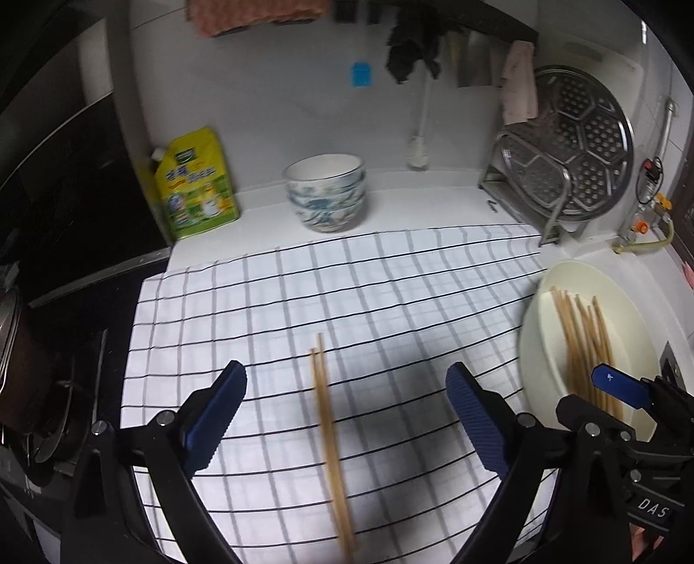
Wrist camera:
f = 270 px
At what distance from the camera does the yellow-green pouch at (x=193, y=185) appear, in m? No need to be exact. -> 0.37
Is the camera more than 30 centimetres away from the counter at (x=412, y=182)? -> Yes.
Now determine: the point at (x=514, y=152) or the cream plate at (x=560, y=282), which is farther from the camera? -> point at (x=514, y=152)
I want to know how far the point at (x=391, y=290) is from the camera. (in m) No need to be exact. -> 0.34
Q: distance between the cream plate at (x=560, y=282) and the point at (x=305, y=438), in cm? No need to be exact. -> 40
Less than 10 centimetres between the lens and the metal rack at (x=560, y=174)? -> No.
